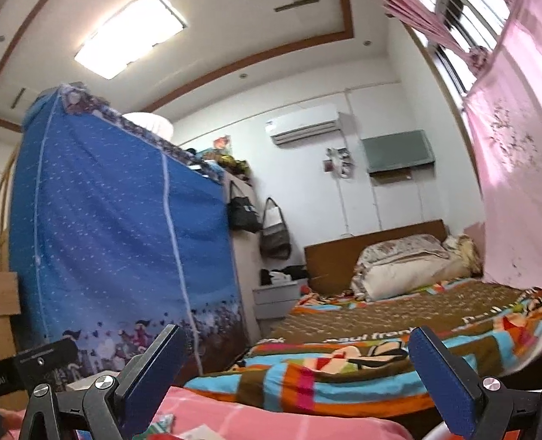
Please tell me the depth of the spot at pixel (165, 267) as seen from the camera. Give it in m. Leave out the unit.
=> 1.236
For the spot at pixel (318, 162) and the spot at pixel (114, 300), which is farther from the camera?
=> spot at pixel (318, 162)
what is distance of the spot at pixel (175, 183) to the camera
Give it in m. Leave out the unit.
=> 1.524
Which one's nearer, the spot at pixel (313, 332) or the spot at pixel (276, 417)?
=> spot at pixel (276, 417)
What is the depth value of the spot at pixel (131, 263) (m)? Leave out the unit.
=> 1.033
